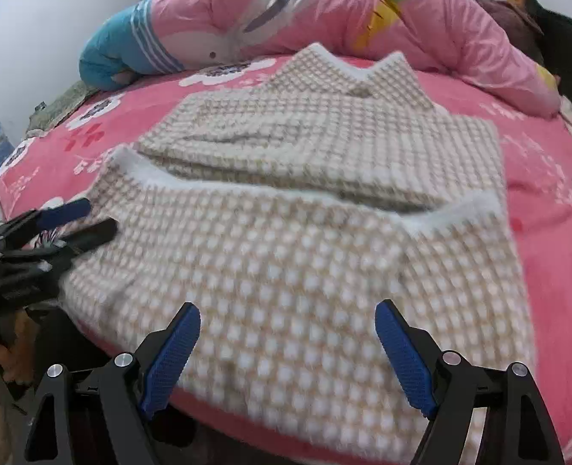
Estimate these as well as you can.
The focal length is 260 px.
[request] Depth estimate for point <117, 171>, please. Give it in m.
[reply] 0.250 metres
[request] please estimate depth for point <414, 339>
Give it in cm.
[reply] 8.2 centimetres
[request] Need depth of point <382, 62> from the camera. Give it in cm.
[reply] 31.3 centimetres
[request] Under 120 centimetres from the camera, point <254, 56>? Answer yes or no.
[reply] yes
